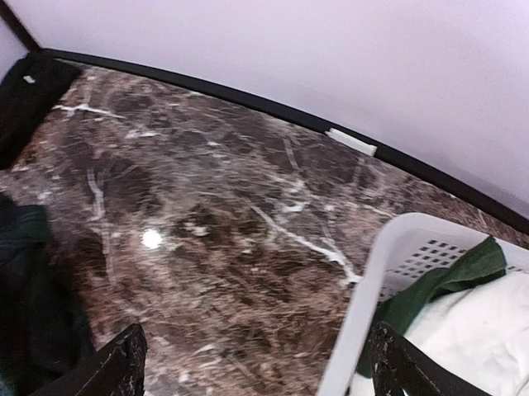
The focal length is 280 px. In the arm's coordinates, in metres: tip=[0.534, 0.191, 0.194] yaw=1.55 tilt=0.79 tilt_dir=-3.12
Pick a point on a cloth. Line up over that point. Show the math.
Cloth: pixel (482, 264)
Going straight down, the gripper lands at: (266, 313)
Gap right in the image ≈ 0.163 m
Gap up in the image ≈ 0.025 m
Image right, in the arm's axes = (cos(yaw), sin(yaw)) = (cos(1.55), sin(1.55)) = (0.021, 1.000)
Image up, in the arm's axes = (-sin(yaw), cos(yaw)) = (-1.000, 0.021)
Move = gap right × image right + gap up × image up = 0.163 × (0.021, 1.000) + 0.025 × (-1.000, 0.021) = (-0.022, 0.164) m
Target = tip + move = (0.534, 0.191) + (-0.022, 0.164) = (0.512, 0.355) m
Distance to move = √((-0.022)² + 0.164²) = 0.165 m
Lined up before moving (within 0.02 m)? 0.165 ≥ 0.02, so no
